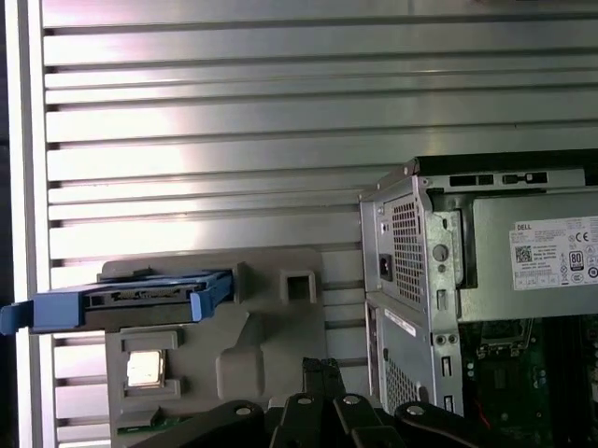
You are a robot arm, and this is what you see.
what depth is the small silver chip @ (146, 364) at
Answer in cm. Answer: approx. 35.3 centimeters
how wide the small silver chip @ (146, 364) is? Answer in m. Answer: approx. 0.034 meters
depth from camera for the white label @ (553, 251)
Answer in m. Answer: approx. 0.228 meters
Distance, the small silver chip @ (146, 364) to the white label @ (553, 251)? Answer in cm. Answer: approx. 35.1 centimeters
